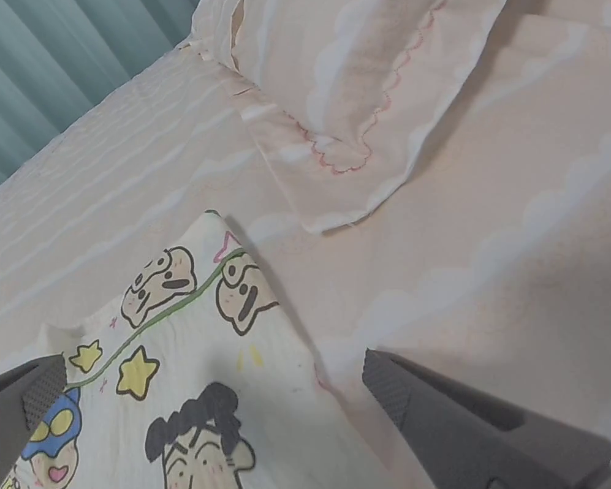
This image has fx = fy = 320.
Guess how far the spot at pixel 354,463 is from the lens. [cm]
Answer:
About 9.6 centimeters
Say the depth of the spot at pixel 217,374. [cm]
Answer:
About 12.4 centimeters
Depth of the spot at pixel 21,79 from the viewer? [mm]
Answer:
About 779 millimeters
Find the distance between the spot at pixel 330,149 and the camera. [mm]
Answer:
About 183 millimeters
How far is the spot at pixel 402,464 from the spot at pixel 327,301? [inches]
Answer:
About 2.6 inches
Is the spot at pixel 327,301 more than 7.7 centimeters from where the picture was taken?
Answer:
Yes
